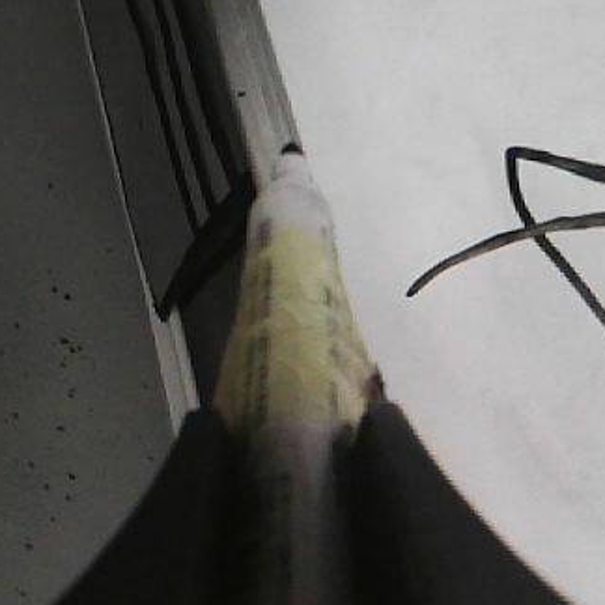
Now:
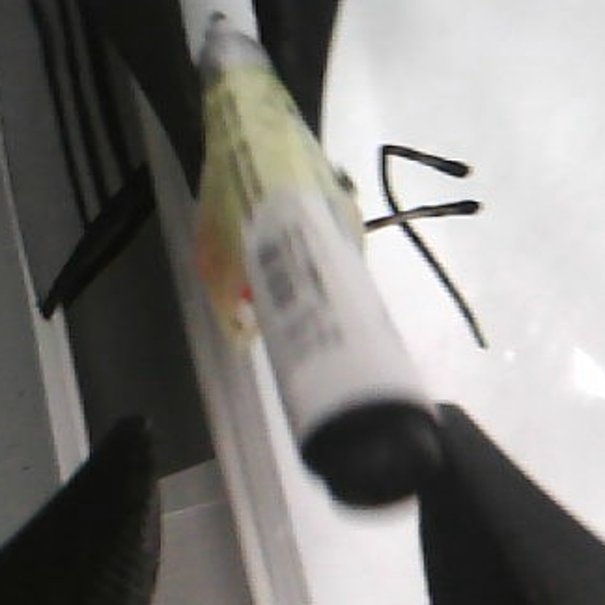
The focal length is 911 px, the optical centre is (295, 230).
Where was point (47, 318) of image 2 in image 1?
[164, 319]
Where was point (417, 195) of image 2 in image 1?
[554, 204]
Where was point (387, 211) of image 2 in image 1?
[519, 224]
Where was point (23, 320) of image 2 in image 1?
[142, 317]
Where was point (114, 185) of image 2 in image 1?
[221, 191]
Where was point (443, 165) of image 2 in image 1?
[584, 169]
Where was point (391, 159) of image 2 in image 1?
[520, 163]
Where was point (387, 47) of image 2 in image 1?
[515, 38]
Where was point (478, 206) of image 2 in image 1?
out of view
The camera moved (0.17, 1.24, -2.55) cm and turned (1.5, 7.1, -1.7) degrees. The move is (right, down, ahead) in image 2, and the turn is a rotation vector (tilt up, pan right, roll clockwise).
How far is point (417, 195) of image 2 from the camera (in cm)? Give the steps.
Match in image 1: (554, 204)
Lens distortion: small
Corrected for the turn = (554, 204) rotated by (-1.5, -7.1, 1.7) degrees = (436, 234)
Parallax in y = 234 - 195 = 39 px
Pixels from centre = 234 - 230 = 4 px
Depth = (focal length * move down - pixels from centre * move ahead) / parallax = (911 * 1.24 - 4 * (-2.55)) / 39 = (1129.64 - (-10.2)) / 39 = 1139.84 / 39 = 29.2 cm
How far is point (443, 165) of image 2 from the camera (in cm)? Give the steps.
Match in image 1: (584, 169)
Lens distortion: small
Corrected for the turn = (584, 169) rotated by (-1.5, -7.1, 1.7) degrees = (465, 201)
Parallax in y = 201 - 165 = 36 px
Pixels from centre = 201 - 230 = -29 px
Depth = (focal length * move down - pixels from centre * move ahead) / parallax = (911 * 1.24 - (-29) * (-2.55)) / 36 = (1129.64 - 73.95) / 36 = 1055.69 / 36 = 29.3 cm
